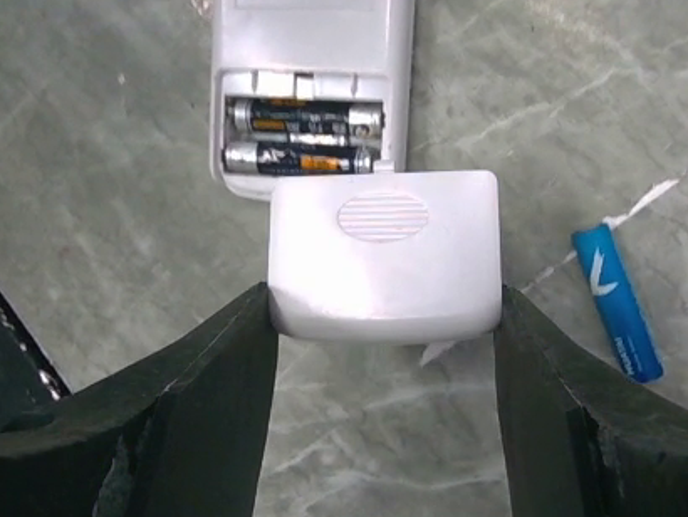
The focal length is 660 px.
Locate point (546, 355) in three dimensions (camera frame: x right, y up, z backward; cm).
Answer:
(3.1, -1.5, -9.8)

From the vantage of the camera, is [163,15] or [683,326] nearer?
[683,326]

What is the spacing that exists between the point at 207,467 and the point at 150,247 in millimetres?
123

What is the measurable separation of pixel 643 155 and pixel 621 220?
0.02 meters

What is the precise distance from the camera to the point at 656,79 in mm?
163

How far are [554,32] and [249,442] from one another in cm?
12.7

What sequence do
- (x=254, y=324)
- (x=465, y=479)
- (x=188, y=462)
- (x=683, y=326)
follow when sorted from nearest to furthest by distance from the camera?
(x=188, y=462) < (x=254, y=324) < (x=683, y=326) < (x=465, y=479)

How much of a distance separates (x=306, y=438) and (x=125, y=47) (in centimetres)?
13.2

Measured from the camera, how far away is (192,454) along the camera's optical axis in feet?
0.31

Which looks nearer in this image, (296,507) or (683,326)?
(683,326)

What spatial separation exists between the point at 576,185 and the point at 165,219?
0.406 feet

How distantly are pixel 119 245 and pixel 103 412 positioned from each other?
5.59 inches

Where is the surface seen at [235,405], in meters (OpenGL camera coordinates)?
(-0.018, -0.025, -0.116)

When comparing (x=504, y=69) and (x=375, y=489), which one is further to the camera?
(x=375, y=489)

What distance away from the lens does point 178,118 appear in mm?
204

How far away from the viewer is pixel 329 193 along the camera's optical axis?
140mm

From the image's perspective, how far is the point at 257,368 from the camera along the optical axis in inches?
5.18

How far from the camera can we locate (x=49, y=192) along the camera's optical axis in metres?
0.22

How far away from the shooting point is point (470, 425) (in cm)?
19.2

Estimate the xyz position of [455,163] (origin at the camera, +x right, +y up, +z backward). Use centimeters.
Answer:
(3.1, 2.7, -18.2)

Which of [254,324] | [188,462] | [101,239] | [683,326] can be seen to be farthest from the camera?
[101,239]

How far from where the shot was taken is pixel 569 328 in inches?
7.06

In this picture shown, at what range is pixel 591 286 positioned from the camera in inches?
6.64
